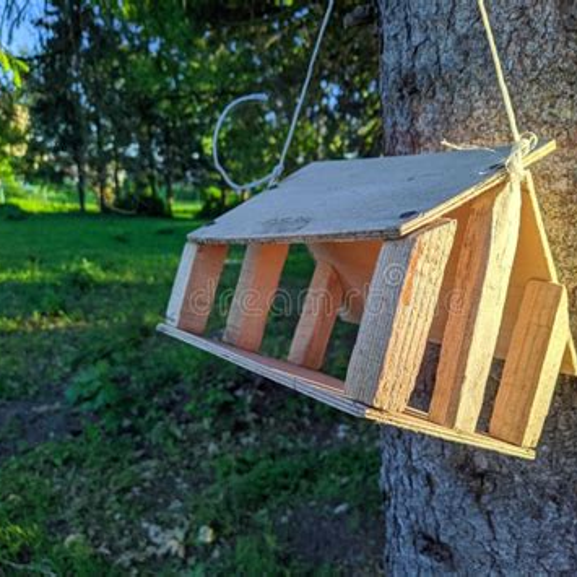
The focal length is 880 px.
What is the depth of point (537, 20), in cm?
60.6
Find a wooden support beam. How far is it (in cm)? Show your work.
Pixel: (475, 308)
Edges: (452, 425), (504, 187)
Apparent size = √((504 - 452)² + (425 - 187)²) = 244 px
Real size ≈ 14.9 cm
Distance = focal length × real size / apparent size = 880 × 14.9 / 244 = 53.7 cm
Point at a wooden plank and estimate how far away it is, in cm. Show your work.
Pixel: (337, 394)
Edges: (158, 329), (532, 455)
Apparent size = √((532 - 158)² + (455 - 329)²) = 395 px
Real size ≈ 24.3 cm
Distance = focal length × real size / apparent size = 880 × 24.3 / 395 = 54.1 cm
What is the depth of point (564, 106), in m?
0.606
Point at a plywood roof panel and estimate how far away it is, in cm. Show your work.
Pixel: (364, 197)
Edges: (189, 236), (553, 148)
Apparent size = √((553 - 189)² + (236 - 148)²) = 374 px
Real size ≈ 24.5 cm
Distance = focal length × real size / apparent size = 880 × 24.5 / 374 = 57.6 cm
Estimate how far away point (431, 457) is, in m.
0.708
